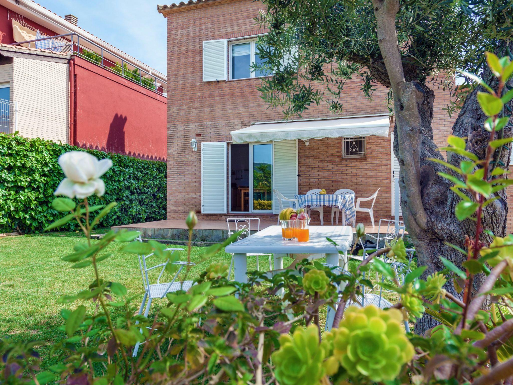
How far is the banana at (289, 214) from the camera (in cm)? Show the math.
Edge pixels: (278, 216), (296, 212)
Physical span ≈ 18.4 cm
Span in the image = √((296 - 278)² + (216 - 212)²) = 18 px
Focal length ≈ 340 px
Distance from the camera = focal length × physical span / span in the image = 340 × 18.4 / 18 = 347.6 cm
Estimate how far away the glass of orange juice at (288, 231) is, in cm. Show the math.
Edge pixels: (288, 220), (288, 240)
Physical span ≈ 18.1 cm
Span in the image = 240 - 220 = 20 px
Distance from the camera = focal length × physical span / span in the image = 340 × 18.1 / 20 = 307.7 cm
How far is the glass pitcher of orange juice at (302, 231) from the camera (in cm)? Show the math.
Edge pixels: (302, 219), (302, 242)
Physical span ≈ 19.7 cm
Span in the image = 242 - 219 = 23 px
Distance from the camera = focal length × physical span / span in the image = 340 × 19.7 / 23 = 291.2 cm
